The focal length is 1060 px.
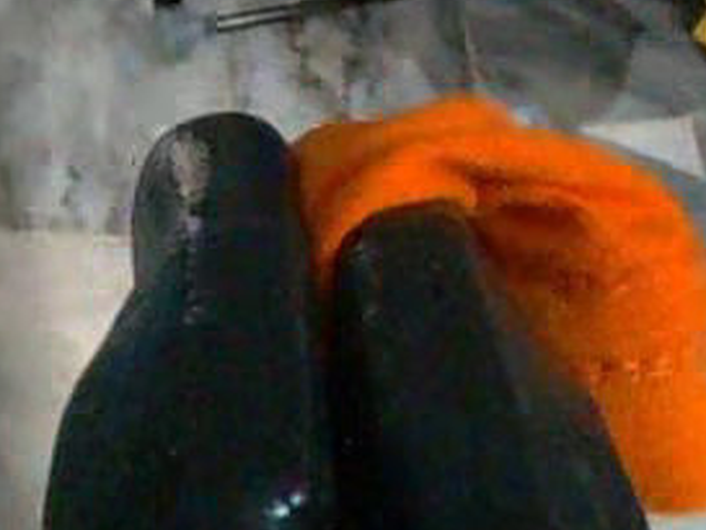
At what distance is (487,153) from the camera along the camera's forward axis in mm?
86

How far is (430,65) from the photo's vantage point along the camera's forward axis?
124.6 cm

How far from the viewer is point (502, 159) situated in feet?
0.28

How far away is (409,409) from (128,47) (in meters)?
1.22

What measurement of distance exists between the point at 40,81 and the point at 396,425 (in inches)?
46.61

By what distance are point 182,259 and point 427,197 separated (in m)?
0.02

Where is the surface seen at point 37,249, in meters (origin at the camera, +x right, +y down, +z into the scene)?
(-0.311, -0.015, 1.012)

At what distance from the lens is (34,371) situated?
923mm

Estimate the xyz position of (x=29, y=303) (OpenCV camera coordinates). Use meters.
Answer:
(-0.303, 0.037, 0.967)

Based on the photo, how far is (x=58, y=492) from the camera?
0.203 feet

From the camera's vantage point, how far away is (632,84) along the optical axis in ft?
4.12

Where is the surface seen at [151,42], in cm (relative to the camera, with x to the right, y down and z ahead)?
(-24.3, -26.8, 122.7)

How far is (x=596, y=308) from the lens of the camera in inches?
3.53

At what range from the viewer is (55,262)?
1002 mm

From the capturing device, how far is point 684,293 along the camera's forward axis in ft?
0.29
